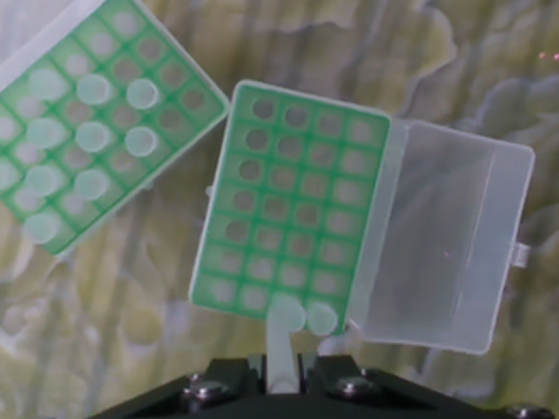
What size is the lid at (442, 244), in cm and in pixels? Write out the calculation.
True span ≈ 14.0 cm
Edges: (420, 343), (469, 134)
Apparent span = √((469 - 420)² + (343 - 134)²) = 215 px
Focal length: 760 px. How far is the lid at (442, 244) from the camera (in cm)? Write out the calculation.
Depth = focal length × true span / apparent span = 760 × 14.0 / 215 = 49.5 cm
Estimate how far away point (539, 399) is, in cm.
55.9
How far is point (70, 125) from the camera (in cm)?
39.5
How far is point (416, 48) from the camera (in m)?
0.540
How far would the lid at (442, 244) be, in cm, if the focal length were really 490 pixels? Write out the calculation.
Depth = focal length × true span / apparent span = 490 × 14.0 / 215 = 31.9 cm
